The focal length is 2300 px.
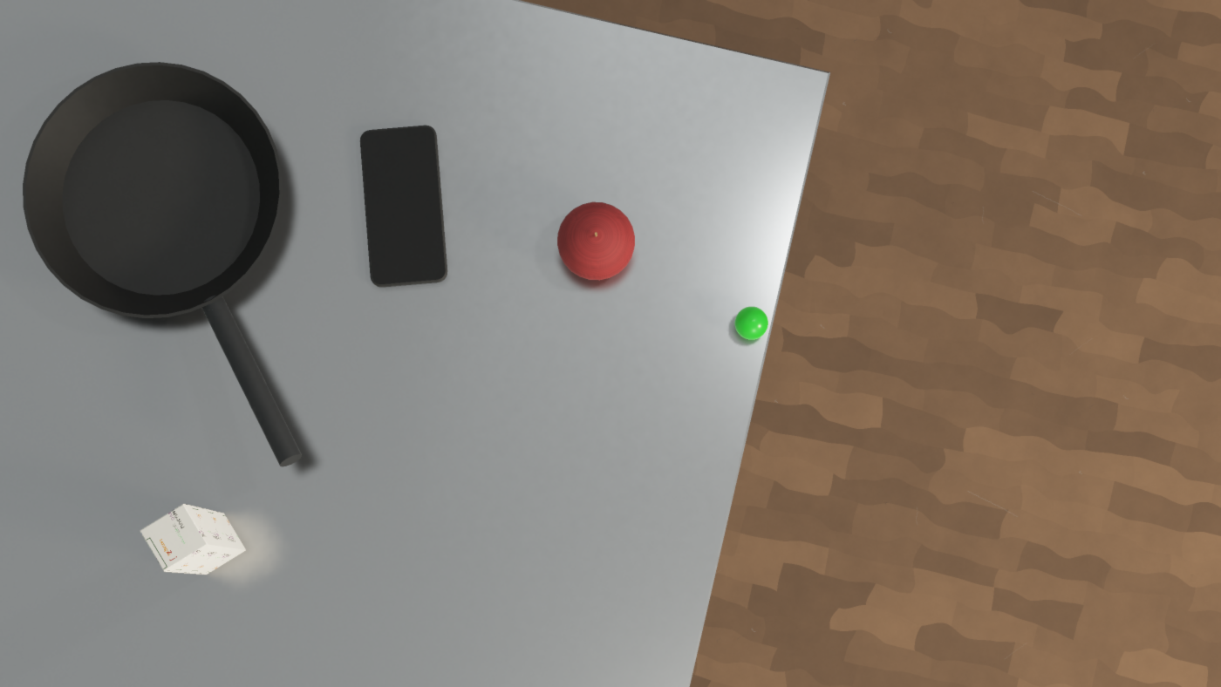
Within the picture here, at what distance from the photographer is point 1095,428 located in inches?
110.62

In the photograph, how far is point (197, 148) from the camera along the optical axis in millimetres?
2167

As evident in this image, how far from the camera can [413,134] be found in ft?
7.101

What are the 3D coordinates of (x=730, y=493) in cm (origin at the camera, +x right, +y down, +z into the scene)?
(11.1, 13.9, 213.6)

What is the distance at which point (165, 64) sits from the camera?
7.000 ft

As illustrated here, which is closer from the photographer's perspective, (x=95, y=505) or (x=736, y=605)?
(x=95, y=505)

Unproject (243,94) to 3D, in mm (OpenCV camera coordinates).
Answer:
(-347, -236, 2177)

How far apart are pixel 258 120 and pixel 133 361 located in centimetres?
25.4

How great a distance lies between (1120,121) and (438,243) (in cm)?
107.4

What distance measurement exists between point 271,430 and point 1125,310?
121.0 cm

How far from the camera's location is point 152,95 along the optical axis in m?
2.166

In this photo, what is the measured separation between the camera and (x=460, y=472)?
2137 millimetres

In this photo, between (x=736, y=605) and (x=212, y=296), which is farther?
(x=736, y=605)

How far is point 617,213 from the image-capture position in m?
2.111

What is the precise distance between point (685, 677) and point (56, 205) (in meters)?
0.734

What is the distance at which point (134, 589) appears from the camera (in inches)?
83.62

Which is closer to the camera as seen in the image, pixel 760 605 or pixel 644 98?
pixel 644 98
